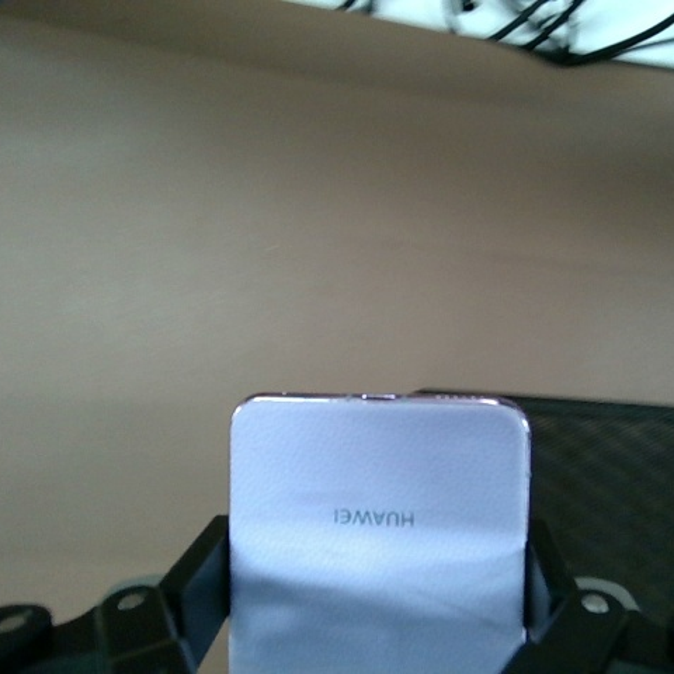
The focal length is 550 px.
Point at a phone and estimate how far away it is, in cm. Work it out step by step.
Location: (381, 506)
Endpoints: (230, 534), (527, 534)
Size in the image = 527 - 230 = 297 px
Real size ~ 7.5 cm
Depth = focal length * real size / size in the image = 550 * 7.5 / 297 = 13.9 cm
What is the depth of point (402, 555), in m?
0.14
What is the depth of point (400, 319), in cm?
35.4
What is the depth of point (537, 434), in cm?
35.8
